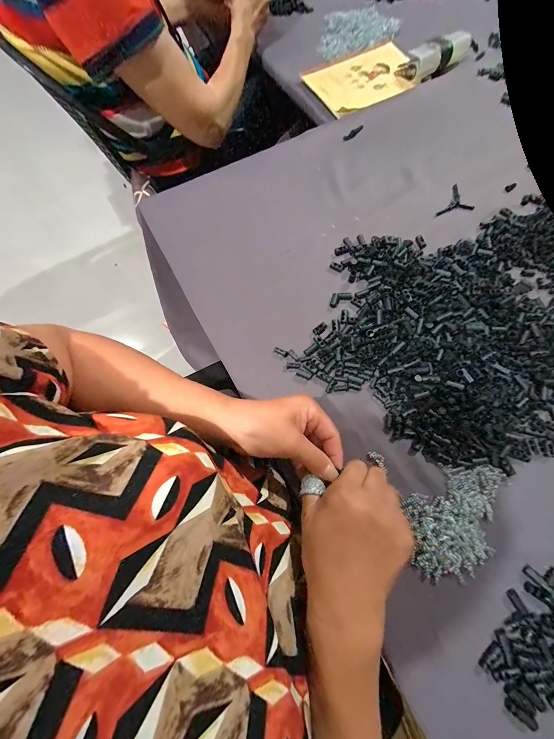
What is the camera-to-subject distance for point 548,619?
0.283m

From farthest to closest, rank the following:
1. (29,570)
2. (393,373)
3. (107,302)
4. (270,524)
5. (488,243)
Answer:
(107,302) → (488,243) → (393,373) → (270,524) → (29,570)

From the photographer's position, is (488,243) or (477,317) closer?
(477,317)

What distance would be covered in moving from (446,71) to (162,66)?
546 millimetres

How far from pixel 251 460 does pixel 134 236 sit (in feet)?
3.687

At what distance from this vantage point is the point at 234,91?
21.00 inches

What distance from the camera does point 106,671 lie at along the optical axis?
13.3 centimetres

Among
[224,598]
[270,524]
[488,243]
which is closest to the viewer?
[224,598]

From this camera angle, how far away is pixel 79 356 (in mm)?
276

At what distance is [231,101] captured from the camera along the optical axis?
0.529 metres

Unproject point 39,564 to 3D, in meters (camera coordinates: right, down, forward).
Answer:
(-0.113, 0.093, 0.136)

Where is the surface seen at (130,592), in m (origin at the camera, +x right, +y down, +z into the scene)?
(-0.079, 0.120, 0.154)

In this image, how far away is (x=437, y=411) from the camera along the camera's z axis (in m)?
0.325

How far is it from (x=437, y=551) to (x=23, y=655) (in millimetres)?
328

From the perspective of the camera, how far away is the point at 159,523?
177 millimetres

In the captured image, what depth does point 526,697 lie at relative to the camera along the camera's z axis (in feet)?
0.856

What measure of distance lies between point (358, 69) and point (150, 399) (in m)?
0.748

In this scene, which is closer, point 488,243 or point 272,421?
point 272,421

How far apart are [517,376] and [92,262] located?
4.397ft

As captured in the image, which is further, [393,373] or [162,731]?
[393,373]

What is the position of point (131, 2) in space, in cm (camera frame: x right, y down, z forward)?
(-19.9, -50.4, 39.4)

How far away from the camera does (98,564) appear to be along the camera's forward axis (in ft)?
0.499

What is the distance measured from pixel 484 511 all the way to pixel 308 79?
0.775 m
